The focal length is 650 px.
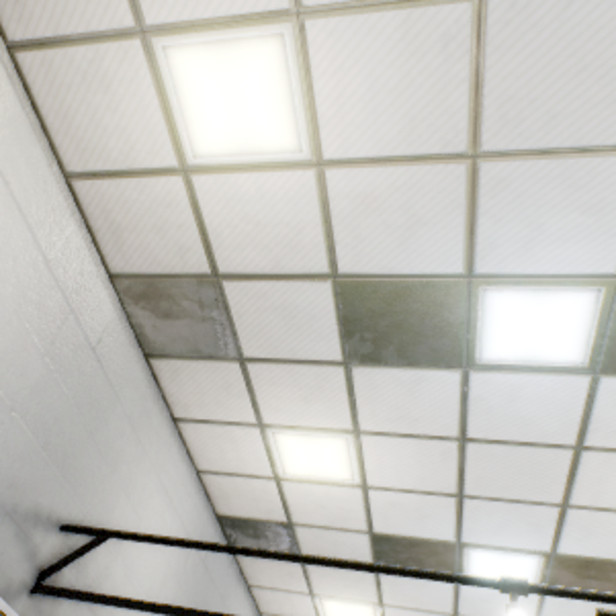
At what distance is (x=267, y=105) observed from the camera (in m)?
3.80

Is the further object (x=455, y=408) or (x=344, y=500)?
(x=344, y=500)

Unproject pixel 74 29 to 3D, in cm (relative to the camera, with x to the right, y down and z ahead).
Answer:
(-133, -157, 367)

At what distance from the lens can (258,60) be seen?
11.9 feet

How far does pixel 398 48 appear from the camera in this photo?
11.4ft

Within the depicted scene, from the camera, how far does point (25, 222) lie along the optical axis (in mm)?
3992

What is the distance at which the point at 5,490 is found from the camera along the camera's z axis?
3.81 m

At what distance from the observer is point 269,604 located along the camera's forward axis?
8.83m

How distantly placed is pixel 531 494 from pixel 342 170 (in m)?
3.62

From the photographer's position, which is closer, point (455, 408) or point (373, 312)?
point (373, 312)

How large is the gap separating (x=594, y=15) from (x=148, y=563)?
521 centimetres

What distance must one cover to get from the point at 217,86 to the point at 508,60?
156 centimetres

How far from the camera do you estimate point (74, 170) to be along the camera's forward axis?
434cm

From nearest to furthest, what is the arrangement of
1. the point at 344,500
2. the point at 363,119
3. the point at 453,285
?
the point at 363,119, the point at 453,285, the point at 344,500

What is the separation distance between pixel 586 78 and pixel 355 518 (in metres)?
4.84

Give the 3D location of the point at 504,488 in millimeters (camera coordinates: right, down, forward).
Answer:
(1737, 1626, 5961)

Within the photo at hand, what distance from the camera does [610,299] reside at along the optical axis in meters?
4.34

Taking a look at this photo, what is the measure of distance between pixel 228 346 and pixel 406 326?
1458 millimetres

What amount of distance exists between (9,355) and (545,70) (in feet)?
11.0

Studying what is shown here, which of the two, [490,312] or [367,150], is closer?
[367,150]

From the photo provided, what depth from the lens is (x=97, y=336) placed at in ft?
15.8

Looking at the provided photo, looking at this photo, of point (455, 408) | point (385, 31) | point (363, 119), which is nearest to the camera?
point (385, 31)

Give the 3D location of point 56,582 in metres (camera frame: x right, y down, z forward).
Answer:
(-1.74, 1.89, 4.32)
